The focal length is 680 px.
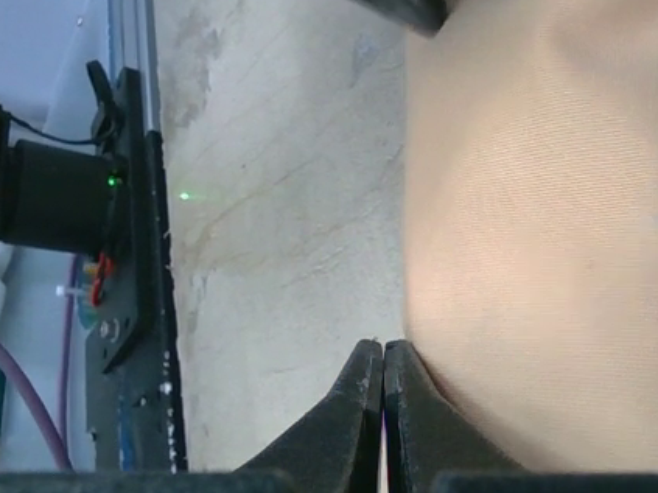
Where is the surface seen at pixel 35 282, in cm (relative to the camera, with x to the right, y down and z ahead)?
(-27.2, 3.4, 65.4)

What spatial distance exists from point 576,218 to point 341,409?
5.6 cm

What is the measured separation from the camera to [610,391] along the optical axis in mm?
111

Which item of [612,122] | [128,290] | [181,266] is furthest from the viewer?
[128,290]

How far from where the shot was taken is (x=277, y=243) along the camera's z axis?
27.1 cm

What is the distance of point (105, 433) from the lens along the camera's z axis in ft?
1.333

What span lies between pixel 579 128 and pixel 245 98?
222 mm

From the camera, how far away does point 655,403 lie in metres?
0.108

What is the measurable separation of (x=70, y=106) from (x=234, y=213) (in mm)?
406

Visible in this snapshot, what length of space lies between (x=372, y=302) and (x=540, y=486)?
17.8 cm

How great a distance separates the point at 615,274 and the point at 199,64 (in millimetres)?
314

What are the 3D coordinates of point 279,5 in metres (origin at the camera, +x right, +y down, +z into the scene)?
(-0.021, -0.106, 0.305)

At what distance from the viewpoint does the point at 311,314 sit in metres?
0.240

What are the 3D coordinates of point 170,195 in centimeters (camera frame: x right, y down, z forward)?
(-8.9, -2.9, 39.5)

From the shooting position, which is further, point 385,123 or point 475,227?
point 385,123

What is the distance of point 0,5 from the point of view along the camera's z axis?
0.649m

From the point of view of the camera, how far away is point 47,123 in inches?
29.48

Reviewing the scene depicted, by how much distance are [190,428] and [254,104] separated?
0.152 meters

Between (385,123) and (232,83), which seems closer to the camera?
(385,123)

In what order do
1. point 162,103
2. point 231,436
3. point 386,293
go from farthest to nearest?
point 162,103 → point 231,436 → point 386,293

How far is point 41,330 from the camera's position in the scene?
0.601 metres

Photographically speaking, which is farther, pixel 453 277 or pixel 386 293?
pixel 386 293

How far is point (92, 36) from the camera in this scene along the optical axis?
2.015 ft
